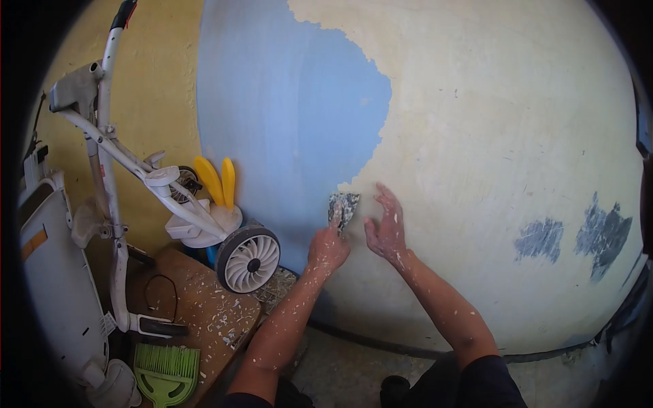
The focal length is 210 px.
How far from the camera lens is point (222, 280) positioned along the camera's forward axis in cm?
27.3

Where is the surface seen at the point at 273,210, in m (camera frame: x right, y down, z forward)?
(-0.200, 0.014, 0.622)

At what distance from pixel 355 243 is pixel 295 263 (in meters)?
0.265

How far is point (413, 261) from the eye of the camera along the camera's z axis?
0.397 m

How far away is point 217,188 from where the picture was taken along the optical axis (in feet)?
2.096

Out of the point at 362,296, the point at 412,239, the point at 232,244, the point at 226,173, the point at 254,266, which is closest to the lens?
the point at 232,244

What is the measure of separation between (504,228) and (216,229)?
63.2 cm

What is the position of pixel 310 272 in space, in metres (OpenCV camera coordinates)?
(-0.053, 0.127, 0.385)

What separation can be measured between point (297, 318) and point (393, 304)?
0.399 meters

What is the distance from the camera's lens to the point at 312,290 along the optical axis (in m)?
0.362

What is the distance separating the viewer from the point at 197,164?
1.991 feet

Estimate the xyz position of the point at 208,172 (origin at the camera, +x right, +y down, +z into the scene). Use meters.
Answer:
(-0.452, -0.116, 0.621)

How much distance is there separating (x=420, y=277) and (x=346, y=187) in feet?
0.863

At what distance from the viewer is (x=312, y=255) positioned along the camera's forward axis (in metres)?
0.418

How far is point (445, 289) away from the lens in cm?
33.0

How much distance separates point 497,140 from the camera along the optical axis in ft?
1.033

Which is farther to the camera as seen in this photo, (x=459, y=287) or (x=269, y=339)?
(x=459, y=287)

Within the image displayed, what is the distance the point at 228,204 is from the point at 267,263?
397 millimetres

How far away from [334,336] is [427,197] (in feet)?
2.562

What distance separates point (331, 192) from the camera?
1.679 ft

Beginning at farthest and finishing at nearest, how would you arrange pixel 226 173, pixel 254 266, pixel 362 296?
pixel 362 296, pixel 226 173, pixel 254 266

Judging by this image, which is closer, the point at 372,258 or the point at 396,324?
the point at 372,258

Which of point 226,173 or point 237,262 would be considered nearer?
point 237,262
